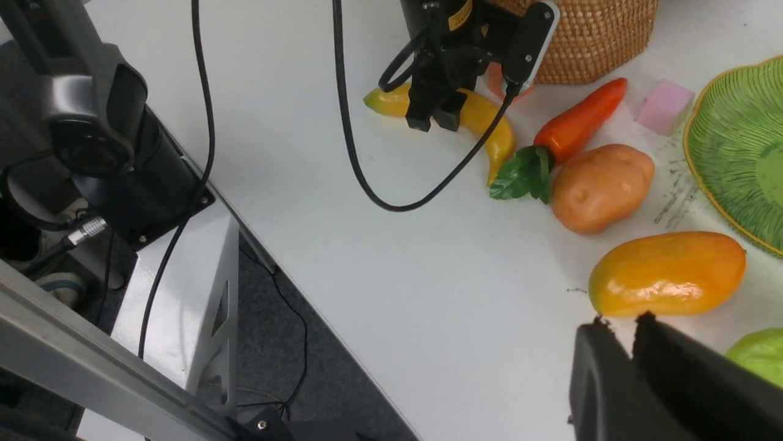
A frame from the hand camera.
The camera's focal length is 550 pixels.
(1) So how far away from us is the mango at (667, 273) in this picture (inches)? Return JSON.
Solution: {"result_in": 16.4}
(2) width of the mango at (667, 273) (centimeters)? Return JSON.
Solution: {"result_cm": 6.3}
